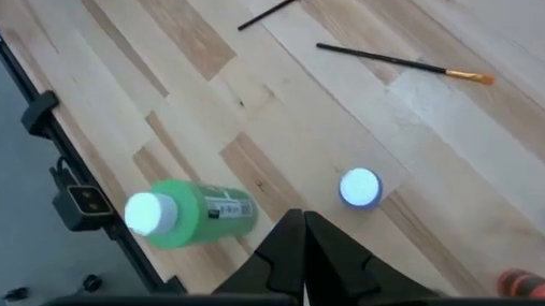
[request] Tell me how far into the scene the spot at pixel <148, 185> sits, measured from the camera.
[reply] 16.1in.
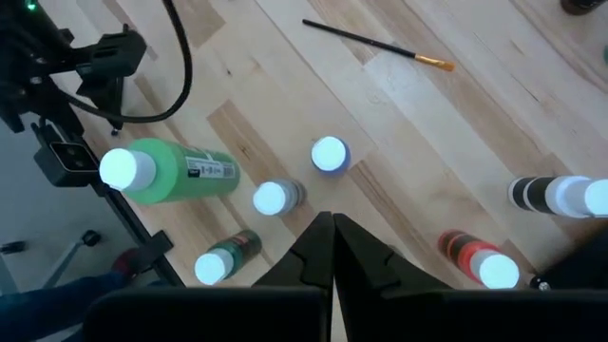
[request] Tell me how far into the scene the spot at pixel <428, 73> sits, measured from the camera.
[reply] 13.0in.
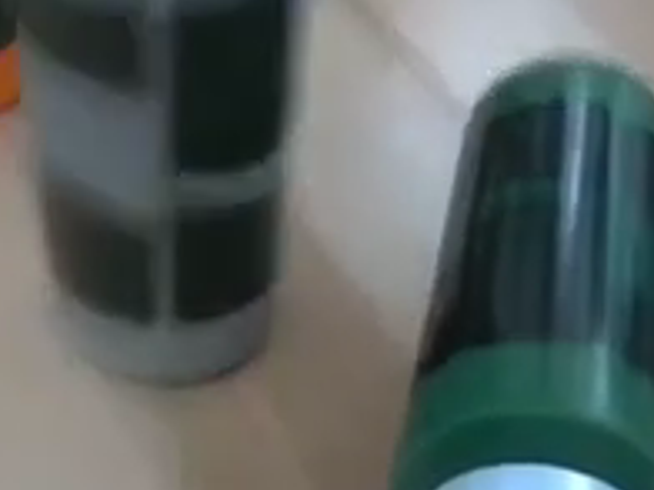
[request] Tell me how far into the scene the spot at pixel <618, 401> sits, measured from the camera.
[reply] 4.1in.
